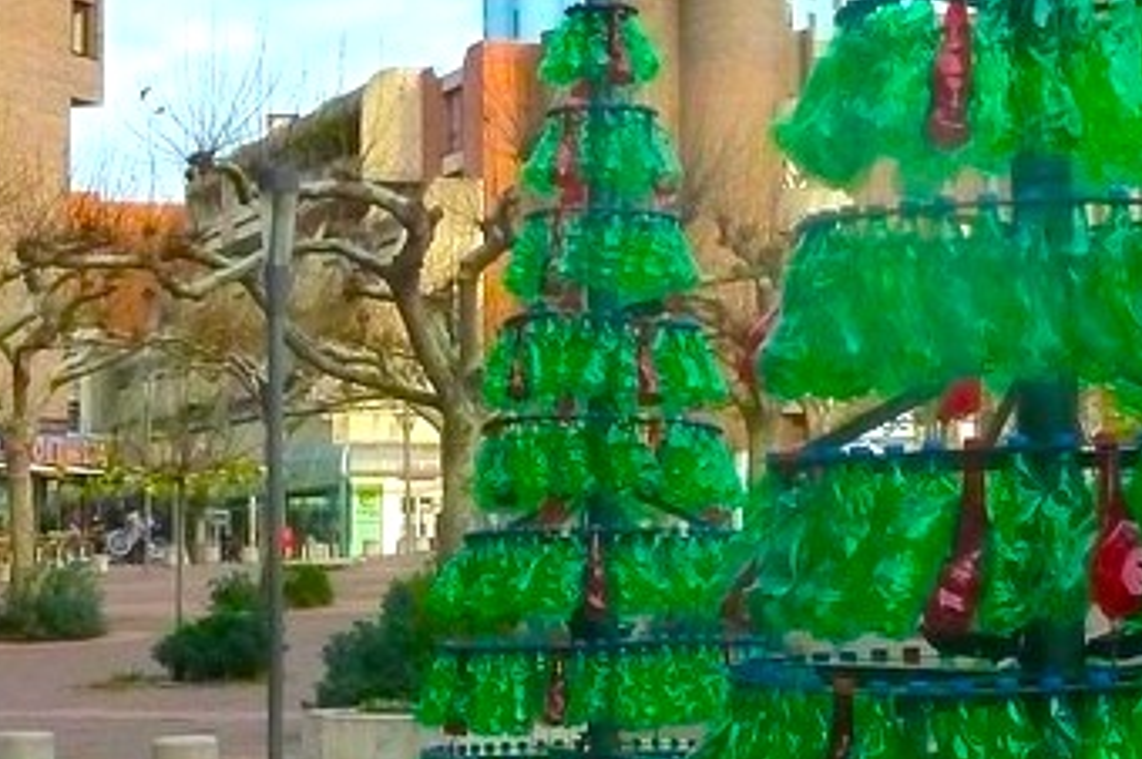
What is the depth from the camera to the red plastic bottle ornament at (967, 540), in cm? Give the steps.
Opposite edges: (983, 457), (934, 644)
True size parallel to the image plane ≈ 33.7 cm
Size in pixels = sqrt((983 - 934)^2 + (644 - 457)^2) = 193 px
Focal length ≈ 3050 px
Depth = focal length * true size / size in pixels = 3050 * 33.7 / 193 = 532.6 cm
